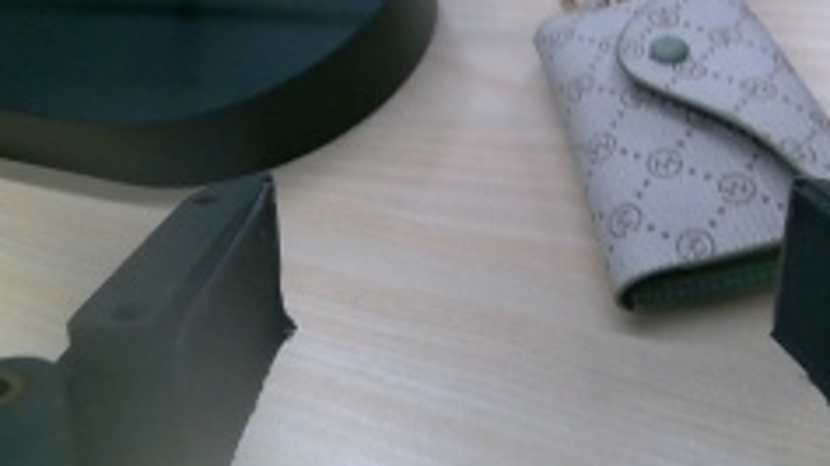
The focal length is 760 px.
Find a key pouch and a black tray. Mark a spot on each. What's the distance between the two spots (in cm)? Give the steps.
Key pouch: pixel (695, 120), depth ~ 19.3 cm
Black tray: pixel (138, 26), depth ~ 31.6 cm
Offset across the image ~ 20.0 cm
Depth offset = 31.6 - 19.3 = 12.3 cm
Total distance = sqrt(offset across the image**2 + depth offset**2) = sqrt(20.0**2 + 12.3**2) = 23.5 cm
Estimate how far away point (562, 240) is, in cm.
20.4
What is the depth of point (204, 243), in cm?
8.2
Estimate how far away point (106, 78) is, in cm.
29.4
